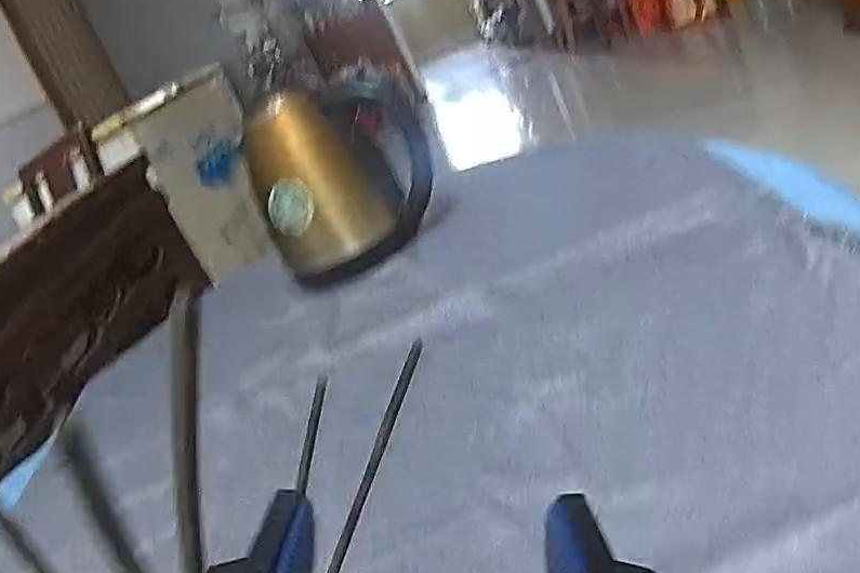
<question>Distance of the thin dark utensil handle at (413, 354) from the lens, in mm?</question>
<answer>Depth: 514 millimetres.</answer>
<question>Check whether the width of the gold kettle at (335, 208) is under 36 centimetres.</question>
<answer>yes</answer>
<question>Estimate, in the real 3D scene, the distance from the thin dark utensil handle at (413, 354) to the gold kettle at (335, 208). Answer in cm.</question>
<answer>I'd say 21.9 centimetres.</answer>
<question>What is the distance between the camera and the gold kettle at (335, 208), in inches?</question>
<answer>That's 26.0 inches.</answer>
